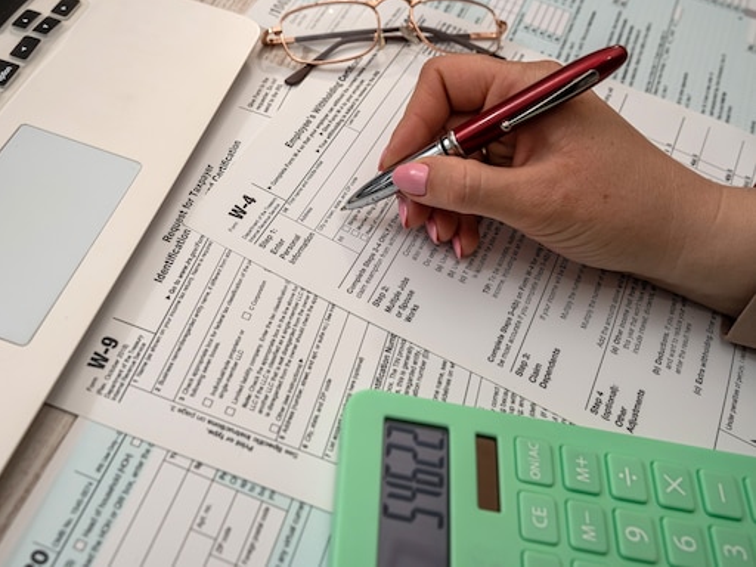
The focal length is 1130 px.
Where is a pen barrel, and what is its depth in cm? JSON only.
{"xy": [535, 98], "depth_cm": 45.3}
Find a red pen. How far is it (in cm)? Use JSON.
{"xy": [505, 115], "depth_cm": 45.4}
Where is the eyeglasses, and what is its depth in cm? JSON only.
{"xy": [368, 34], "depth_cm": 54.9}
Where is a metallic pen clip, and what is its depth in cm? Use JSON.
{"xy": [554, 99], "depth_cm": 45.4}
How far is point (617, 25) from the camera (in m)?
0.586
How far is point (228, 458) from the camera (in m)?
0.409
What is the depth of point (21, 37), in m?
0.485
